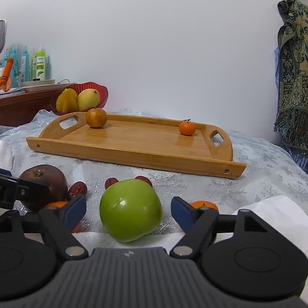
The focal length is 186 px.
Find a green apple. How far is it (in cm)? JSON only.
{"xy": [131, 210], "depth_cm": 13.9}
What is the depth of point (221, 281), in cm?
3.9
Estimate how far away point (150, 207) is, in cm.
14.4
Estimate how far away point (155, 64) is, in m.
0.702
